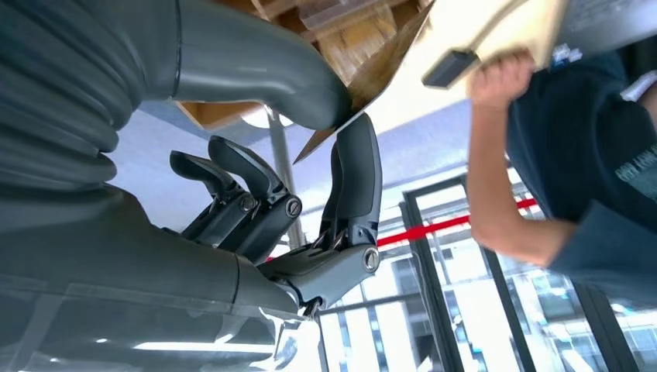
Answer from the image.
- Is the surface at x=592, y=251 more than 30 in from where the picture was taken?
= no
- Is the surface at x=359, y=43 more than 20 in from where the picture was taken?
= no
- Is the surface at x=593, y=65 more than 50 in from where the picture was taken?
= no
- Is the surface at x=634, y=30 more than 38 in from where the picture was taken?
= no
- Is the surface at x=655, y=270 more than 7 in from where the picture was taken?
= yes
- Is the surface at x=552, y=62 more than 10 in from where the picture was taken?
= yes
